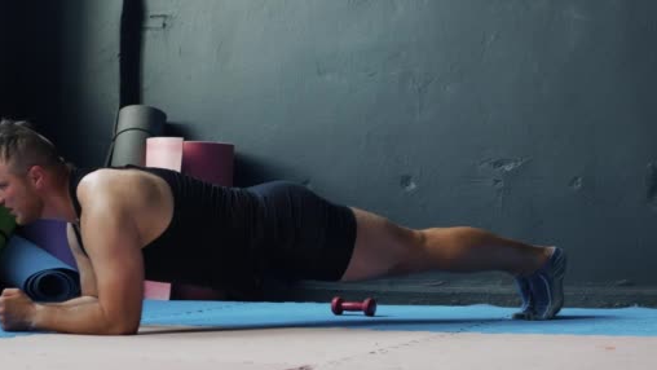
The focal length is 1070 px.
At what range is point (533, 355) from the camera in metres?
2.79

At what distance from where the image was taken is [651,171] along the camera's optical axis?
5.33 m

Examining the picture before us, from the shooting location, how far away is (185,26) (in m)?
6.20

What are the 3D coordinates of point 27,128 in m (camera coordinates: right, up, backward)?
(-0.98, 0.18, -3.46)

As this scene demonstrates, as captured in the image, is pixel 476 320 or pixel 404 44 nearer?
pixel 476 320

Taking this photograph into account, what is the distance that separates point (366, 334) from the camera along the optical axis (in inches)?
136

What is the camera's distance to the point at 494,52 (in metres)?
5.62

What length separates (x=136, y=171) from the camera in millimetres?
3452

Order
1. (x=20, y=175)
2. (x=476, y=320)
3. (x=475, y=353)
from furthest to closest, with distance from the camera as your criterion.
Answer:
(x=476, y=320), (x=20, y=175), (x=475, y=353)

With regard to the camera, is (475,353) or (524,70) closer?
(475,353)

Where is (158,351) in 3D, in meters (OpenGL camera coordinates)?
(-0.46, -0.45, -2.88)

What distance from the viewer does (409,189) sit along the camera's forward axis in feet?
18.8

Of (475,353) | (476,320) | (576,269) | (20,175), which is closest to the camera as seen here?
(475,353)

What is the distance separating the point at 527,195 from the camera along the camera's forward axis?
18.1 ft

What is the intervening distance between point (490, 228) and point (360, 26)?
1324 millimetres

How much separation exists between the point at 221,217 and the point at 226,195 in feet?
0.33

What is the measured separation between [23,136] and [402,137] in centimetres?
274

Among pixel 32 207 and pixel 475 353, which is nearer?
pixel 475 353

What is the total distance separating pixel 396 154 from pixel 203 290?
126cm

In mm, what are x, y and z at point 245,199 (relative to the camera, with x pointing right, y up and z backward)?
(-286, -51, -3645)

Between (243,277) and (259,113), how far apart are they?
2.48 m

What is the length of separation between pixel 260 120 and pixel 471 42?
1260 millimetres

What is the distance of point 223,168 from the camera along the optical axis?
5707mm
